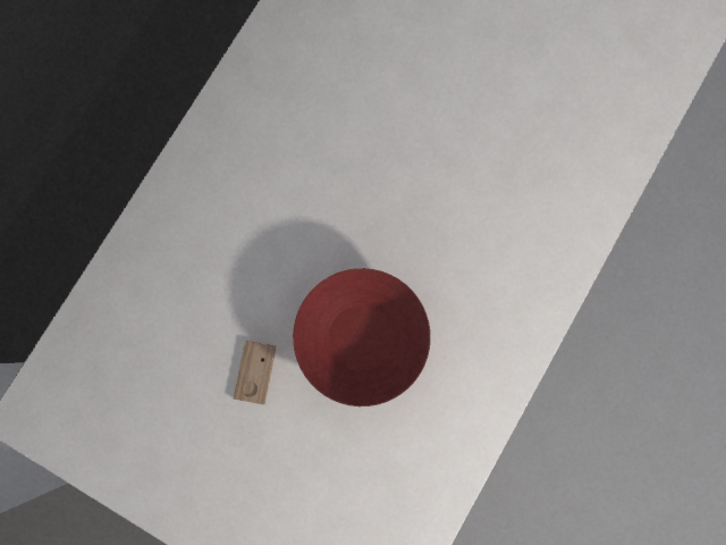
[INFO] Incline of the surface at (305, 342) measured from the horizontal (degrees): 59
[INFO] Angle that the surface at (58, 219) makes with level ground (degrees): 90
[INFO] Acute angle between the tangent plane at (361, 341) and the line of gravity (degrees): 90
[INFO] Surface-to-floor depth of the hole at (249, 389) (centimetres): 0.5
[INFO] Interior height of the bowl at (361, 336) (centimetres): 7.4
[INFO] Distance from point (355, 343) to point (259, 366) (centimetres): 14.9
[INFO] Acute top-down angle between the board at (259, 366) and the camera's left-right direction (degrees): 80
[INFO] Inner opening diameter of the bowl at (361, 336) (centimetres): 19.1
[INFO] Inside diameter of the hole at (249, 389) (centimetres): 2.4
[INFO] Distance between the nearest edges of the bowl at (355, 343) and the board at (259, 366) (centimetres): 5.8
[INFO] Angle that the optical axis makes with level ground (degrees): 83
